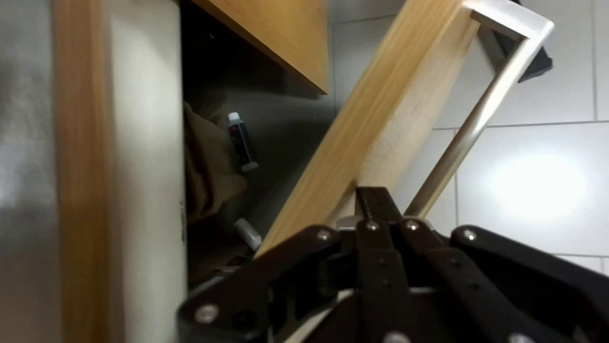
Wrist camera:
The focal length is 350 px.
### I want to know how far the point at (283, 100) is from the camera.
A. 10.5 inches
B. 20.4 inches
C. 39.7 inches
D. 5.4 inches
C.

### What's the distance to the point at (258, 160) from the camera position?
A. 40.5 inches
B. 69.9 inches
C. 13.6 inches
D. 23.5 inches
A.

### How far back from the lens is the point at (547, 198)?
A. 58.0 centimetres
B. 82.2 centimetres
B.

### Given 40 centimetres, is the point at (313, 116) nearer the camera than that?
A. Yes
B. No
B.

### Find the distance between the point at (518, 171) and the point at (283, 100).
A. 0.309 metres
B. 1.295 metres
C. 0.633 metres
C.

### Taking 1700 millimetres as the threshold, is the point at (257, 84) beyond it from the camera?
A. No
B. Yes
A.

